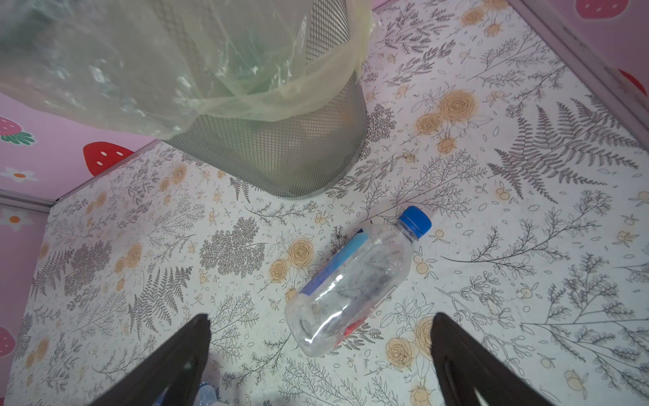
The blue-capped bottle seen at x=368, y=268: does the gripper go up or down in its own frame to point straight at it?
Move down.
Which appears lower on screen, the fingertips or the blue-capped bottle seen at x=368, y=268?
The fingertips are lower in the image.
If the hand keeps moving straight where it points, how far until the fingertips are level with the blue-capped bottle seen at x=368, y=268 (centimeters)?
About 15.7 centimeters.
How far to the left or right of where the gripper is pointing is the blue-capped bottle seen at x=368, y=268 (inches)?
Should be 2.3 inches to the right.
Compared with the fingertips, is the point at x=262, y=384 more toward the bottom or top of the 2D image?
The point at x=262, y=384 is nearer the bottom of the 2D image than the fingertips.
